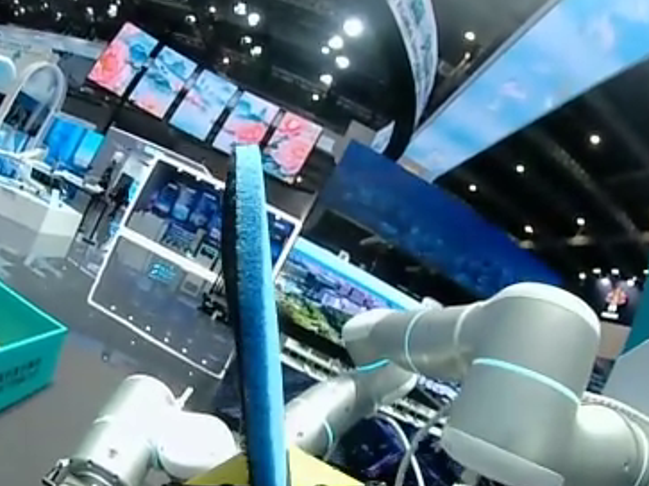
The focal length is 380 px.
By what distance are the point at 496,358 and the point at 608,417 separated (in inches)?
6.01

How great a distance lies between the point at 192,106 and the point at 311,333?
5.487 metres

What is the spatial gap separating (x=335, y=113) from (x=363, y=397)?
6575 millimetres

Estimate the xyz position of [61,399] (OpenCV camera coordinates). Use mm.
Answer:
(-537, 298, 586)

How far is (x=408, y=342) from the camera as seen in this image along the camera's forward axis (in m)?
0.502

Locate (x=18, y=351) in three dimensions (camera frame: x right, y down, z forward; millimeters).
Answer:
(-500, 154, 452)

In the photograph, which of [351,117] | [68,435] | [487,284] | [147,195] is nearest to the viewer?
[68,435]

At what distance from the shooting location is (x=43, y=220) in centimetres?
385.2

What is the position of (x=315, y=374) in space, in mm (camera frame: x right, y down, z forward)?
(-51, 830, 2304)

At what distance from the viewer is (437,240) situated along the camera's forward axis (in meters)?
2.363

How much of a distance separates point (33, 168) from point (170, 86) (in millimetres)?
2962

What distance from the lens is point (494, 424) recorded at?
26.8cm

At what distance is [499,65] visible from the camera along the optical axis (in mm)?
3836

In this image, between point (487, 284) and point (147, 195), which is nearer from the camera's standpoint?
point (487, 284)

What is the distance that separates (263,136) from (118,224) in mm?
2900

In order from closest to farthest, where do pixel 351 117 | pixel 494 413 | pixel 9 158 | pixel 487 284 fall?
pixel 494 413
pixel 487 284
pixel 9 158
pixel 351 117

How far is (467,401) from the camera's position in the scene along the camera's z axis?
0.972 feet

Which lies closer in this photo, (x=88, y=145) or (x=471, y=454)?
(x=471, y=454)

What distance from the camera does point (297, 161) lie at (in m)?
6.619

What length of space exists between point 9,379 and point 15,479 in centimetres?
18.3

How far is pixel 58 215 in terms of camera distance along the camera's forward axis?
4.113m

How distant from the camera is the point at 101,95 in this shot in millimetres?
5721
